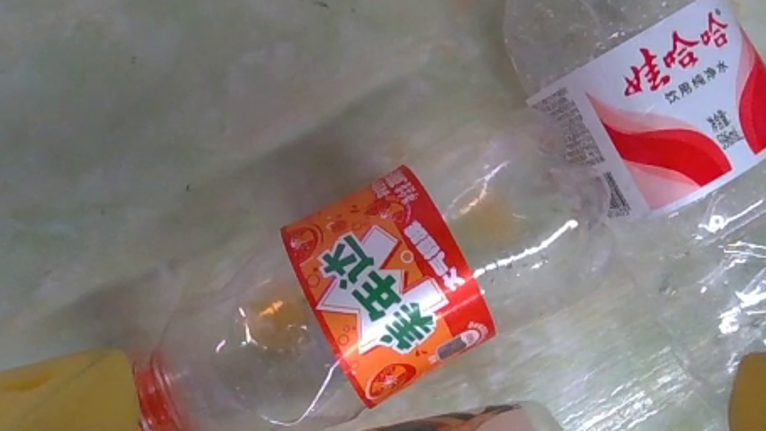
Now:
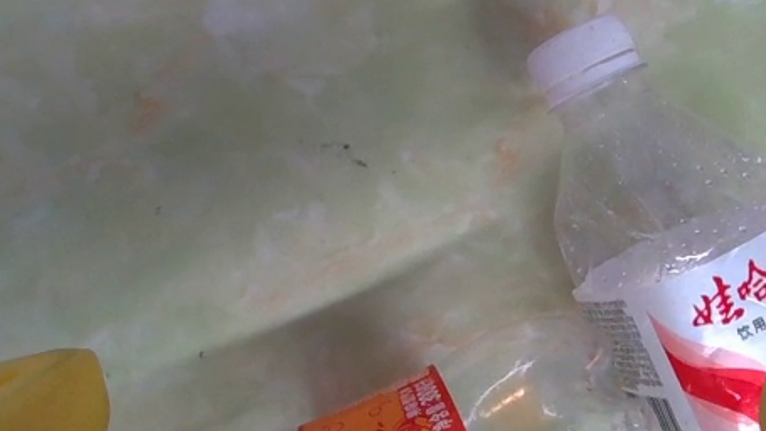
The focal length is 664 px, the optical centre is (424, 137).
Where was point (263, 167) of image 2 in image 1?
[229, 13]
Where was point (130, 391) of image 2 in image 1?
[125, 225]
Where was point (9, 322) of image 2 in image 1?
[5, 171]
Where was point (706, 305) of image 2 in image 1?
[635, 75]
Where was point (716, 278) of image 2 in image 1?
[643, 50]
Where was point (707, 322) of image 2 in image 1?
[637, 90]
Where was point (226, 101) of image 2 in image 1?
out of view
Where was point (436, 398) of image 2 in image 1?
[404, 180]
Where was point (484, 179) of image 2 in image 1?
[439, 11]
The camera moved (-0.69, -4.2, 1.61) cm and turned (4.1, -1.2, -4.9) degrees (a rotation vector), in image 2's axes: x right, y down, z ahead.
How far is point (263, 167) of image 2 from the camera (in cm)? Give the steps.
Match in image 1: (229, 13)
Lens distortion: small
Without the rotation = (229, 13) rotated by (-4.1, 1.2, 4.9) degrees = (255, 47)
Shift in y = 47 - 167 = -120 px
Pixels from centre = 47 - 137 = -90 px
Depth = (focal length × move down - pixels from centre × move ahead) / shift = (664 × (-4.2) - (-90) × 1.61) / (-120) = (-2788.8 - (-144.9)) / (-120) = -2643.9 / (-120) = 22.0 cm
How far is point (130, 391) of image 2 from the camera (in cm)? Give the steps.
Match in image 1: (125, 225)
Lens distortion: small
Without the rotation = (125, 225) rotated by (-4.1, 1.2, 4.9) degrees = (130, 247)
Shift in y = 247 - 391 = -144 px
Pixels from centre = 247 - 137 = 110 px
Depth = (focal length × move down - pixels from centre × move ahead) / shift = (664 × (-4.2) - 110 × 1.61) / (-144) = (-2788.8 - 177.1) / (-144) = -2965.9 / (-144) = 20.6 cm
